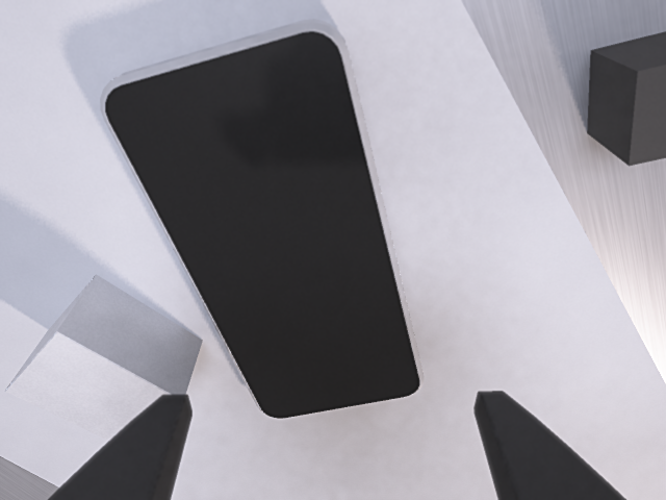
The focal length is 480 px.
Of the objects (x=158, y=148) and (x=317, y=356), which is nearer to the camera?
(x=158, y=148)

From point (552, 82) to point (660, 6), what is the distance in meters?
0.032

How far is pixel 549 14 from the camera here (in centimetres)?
13.2

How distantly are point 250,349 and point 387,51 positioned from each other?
0.118 metres

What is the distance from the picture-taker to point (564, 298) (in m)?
0.185

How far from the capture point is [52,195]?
16.0 centimetres

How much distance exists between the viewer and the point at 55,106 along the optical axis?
14.4 cm

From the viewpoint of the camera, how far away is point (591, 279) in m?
0.180

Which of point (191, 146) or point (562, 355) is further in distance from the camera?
point (562, 355)

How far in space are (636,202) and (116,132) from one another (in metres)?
0.169

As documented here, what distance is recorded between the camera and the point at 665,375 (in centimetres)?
21.1

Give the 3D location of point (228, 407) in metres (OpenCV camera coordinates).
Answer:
(-0.048, 0.072, 0.219)

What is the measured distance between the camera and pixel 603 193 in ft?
0.533

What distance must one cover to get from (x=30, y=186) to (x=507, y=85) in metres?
0.154

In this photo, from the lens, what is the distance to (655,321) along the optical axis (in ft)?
0.637

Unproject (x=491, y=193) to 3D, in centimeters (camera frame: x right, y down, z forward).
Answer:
(5.3, -1.9, 16.0)

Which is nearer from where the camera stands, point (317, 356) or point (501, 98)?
point (501, 98)
